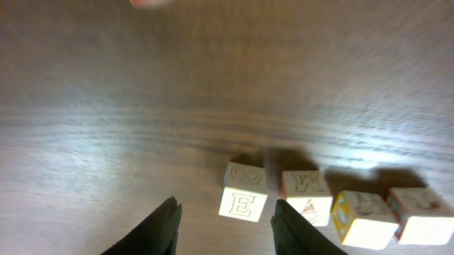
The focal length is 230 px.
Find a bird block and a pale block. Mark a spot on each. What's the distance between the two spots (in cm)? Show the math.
Bird block: pixel (305, 190), depth ≈ 16.1 cm
Pale block: pixel (245, 193), depth ≈ 15.8 cm
Difference in the image plane ≈ 4.3 cm
Depth difference = 16.1 − 15.8 = 0.3 cm
Distance = √(difference in the image plane² + depth difference²) = √(4.3² + 0.3²) = 4.3 cm
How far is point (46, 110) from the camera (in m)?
0.18
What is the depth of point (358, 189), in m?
0.18
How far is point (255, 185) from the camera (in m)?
0.16
